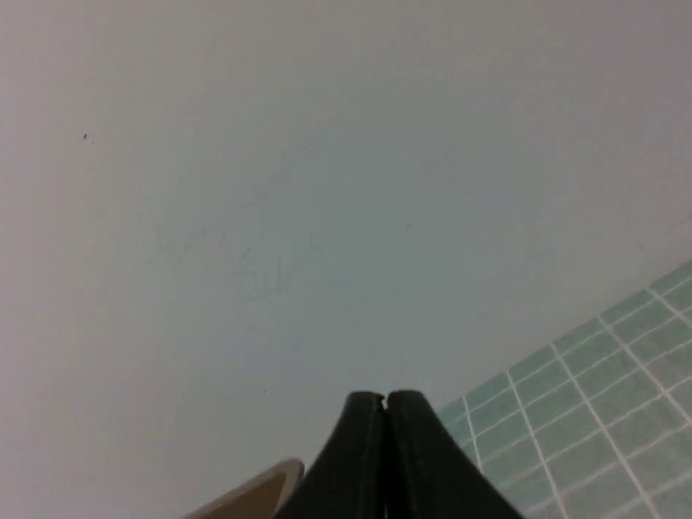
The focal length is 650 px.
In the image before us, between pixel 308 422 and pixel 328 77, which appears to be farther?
pixel 308 422

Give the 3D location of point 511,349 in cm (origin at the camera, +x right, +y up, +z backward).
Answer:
(15.5, -8.4, -60.9)

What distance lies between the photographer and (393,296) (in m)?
0.588

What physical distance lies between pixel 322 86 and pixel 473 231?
0.177m

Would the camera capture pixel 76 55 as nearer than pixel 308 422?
Yes

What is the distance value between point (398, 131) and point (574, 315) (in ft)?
0.775

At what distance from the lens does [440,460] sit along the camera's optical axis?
88mm

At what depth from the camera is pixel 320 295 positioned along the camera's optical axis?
0.588 metres

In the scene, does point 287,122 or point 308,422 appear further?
point 308,422

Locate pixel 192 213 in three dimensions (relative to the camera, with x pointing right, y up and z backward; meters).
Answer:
(-0.130, 0.040, -0.562)

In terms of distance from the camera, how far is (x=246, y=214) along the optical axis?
561mm

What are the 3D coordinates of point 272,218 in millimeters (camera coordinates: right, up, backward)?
(-63, 36, -562)

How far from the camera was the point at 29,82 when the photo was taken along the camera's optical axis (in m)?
0.531

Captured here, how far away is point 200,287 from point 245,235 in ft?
0.214

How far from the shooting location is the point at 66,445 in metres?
0.647

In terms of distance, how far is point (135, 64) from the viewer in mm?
524

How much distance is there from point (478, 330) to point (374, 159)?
0.619ft

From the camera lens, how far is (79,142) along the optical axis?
21.46 inches

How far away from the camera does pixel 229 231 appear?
56.7 cm

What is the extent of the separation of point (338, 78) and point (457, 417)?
329 millimetres

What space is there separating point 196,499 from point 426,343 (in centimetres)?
29.1
